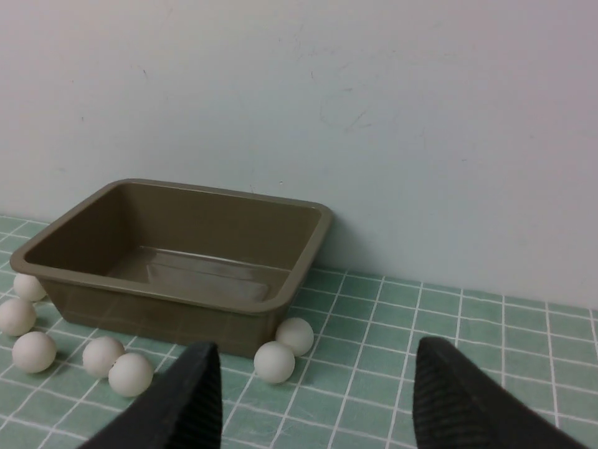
- How far is it from the point at (407, 175) over to the point at (559, 96)? [meters] Reply in plain English.
- Best guess: 0.175 metres.
- What is the Euclidean distance between the point at (213, 189) and the point at (542, 69)? [meters] Reply in plain English.
- Close to 0.408 metres.
- Can you see whether the point at (542, 69) or the point at (209, 55) is farther from the camera? Reply in plain English.
- Farther: the point at (209, 55)
- Which is further off, the point at (559, 96) or the point at (213, 189)? Reply in plain English.
- the point at (213, 189)
- Next, the distance between the point at (209, 55) and the point at (268, 79). [meters] Reply in plain English.
- About 0.074 metres, straight-line.
- the depth at the point at (268, 79)? [meters] Reply in plain English.
- Somewhere near 0.648 metres.
